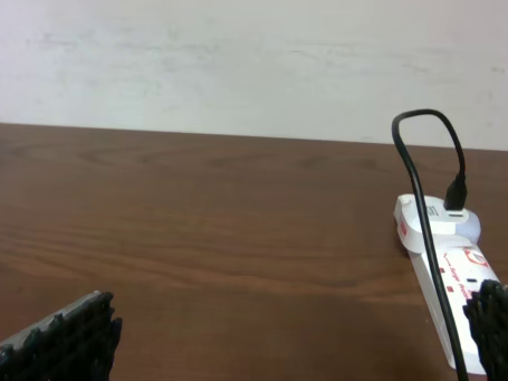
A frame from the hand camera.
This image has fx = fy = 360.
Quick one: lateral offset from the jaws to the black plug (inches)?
Should be 6.3 inches right.
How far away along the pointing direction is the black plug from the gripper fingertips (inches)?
9.1 inches along the approach axis.
